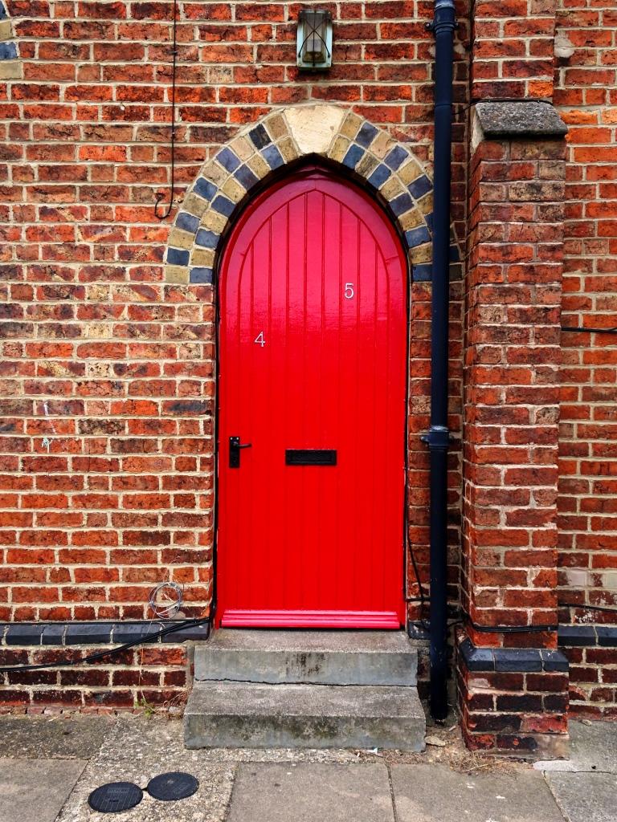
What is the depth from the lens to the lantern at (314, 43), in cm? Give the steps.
Edge pixels: (315, 9), (313, 70)
Actual size across the view ≈ 26.7 cm
Size in the image = √((315 - 313)² + (70 - 9)²) = 61 px
Focal length ≈ 740 px
Distance = focal length · actual size / size in the image = 740 · 26.7 / 61 = 323.9 cm
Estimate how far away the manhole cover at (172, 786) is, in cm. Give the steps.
Edge pixels: (146, 786), (199, 786)
Actual size across the view ≈ 20.5 cm
Size in the image = 199 - 146 = 53 px
Distance = focal length · actual size / size in the image = 740 · 20.5 / 53 = 286.2 cm
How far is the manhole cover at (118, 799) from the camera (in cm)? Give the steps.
Edge pixels: (87, 797), (143, 795)
Actual size across the view ≈ 21.0 cm
Size in the image = √((143 - 87)² + (797 - 795)²) = 56 px
Distance = focal length · actual size / size in the image = 740 · 21.0 / 56 = 277.5 cm
